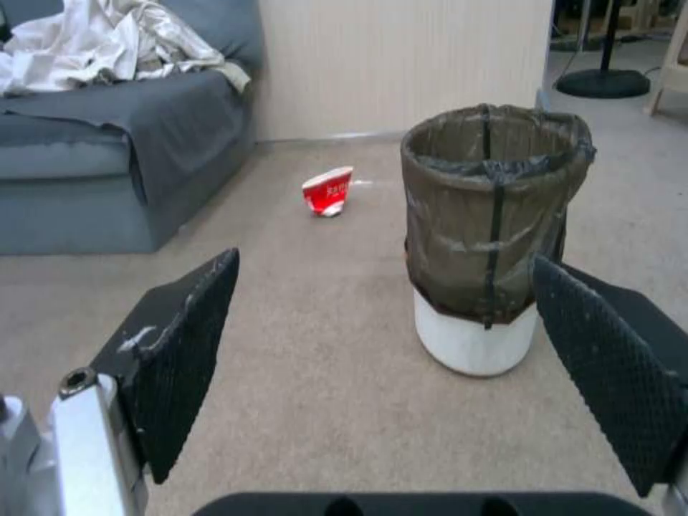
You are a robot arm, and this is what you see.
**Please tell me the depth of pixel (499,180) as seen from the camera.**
393 millimetres

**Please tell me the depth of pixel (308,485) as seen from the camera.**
410 millimetres

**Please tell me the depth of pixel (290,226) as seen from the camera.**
920 millimetres

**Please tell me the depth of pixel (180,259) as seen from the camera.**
834 millimetres

